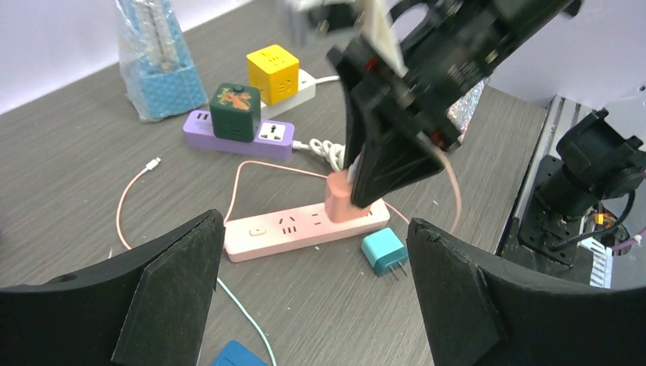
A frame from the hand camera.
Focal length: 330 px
Q: Is the teal charger less than 36 cm from where the fingers end? Answer yes or no.
A: yes
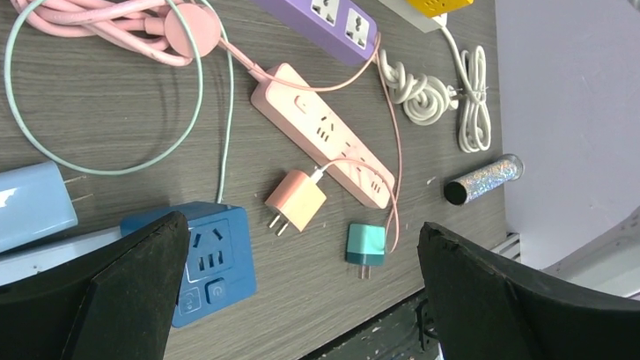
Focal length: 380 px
Q: Is the pink power strip less than 40 cm from where the fingers end? Answer yes or no.
A: yes
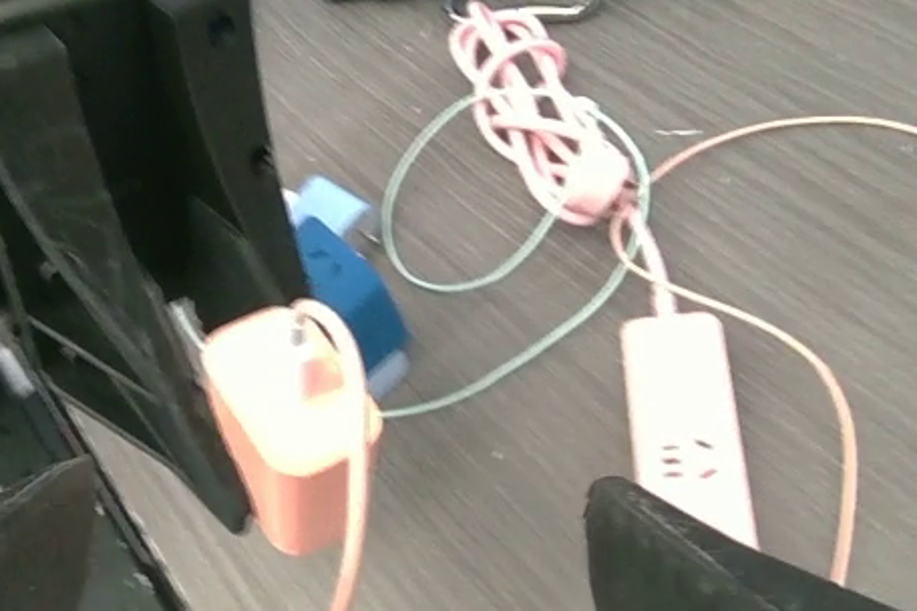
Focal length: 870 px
Q: Is the plug at [282, 400] less than 5.7 cm from where the fingers end? Answer yes or no.
A: yes
